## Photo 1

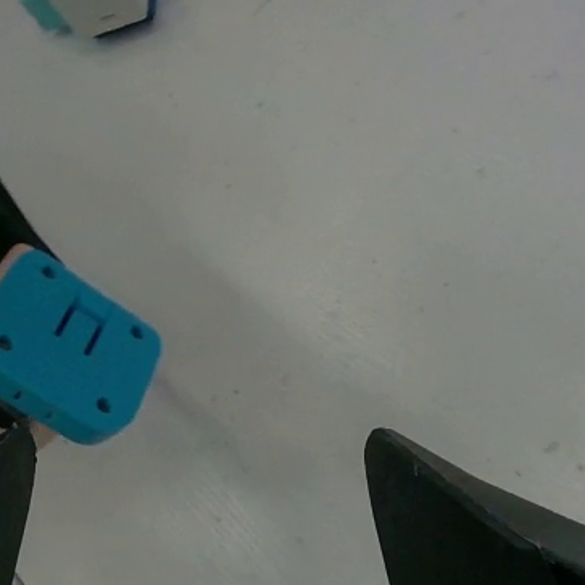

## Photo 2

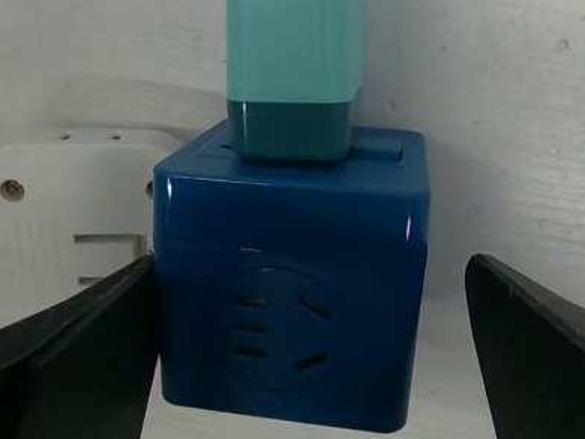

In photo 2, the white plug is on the left.
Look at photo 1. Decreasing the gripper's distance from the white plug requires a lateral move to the left.
